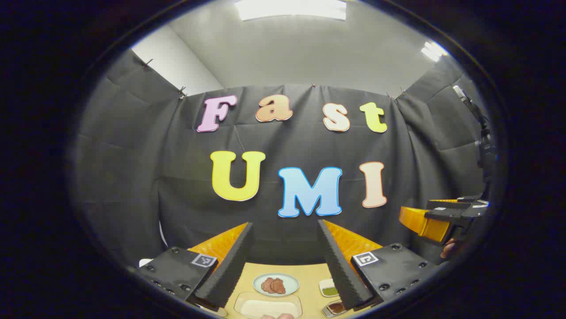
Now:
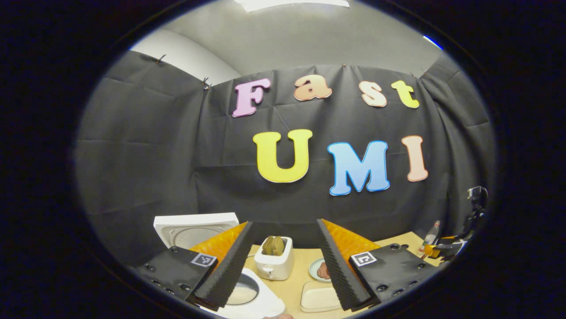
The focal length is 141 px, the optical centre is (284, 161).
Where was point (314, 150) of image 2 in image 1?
[266, 172]
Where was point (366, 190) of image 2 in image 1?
[316, 214]
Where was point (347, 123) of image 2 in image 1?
[303, 148]
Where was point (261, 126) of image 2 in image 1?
[220, 144]
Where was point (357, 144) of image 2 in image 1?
[309, 170]
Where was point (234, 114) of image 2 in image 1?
[198, 129]
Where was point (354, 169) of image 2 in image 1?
[304, 193]
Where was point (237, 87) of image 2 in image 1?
[206, 102]
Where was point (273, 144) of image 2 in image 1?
[227, 163]
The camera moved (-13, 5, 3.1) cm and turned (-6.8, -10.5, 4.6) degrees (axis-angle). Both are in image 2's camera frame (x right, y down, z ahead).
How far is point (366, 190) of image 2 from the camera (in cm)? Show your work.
Match in image 1: (316, 214)
Lens distortion: too large to triangulate
Depth by eye ≈ 67.3 cm
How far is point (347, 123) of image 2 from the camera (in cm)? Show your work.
Match in image 1: (303, 148)
Lens distortion: too large to triangulate
Depth by eye ≈ 74.4 cm
